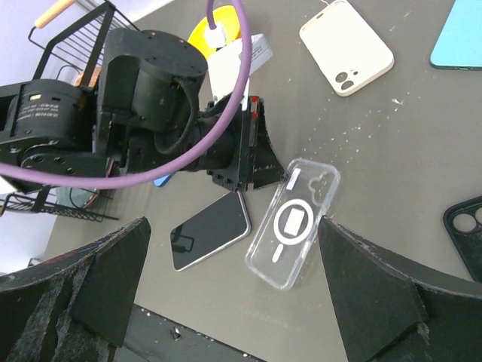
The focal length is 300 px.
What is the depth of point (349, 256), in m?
0.11
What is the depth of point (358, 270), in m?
0.10
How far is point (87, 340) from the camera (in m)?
0.09
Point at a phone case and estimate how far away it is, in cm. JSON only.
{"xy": [285, 237], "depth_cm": 36.5}
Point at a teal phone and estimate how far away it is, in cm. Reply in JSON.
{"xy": [457, 50], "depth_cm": 31.0}
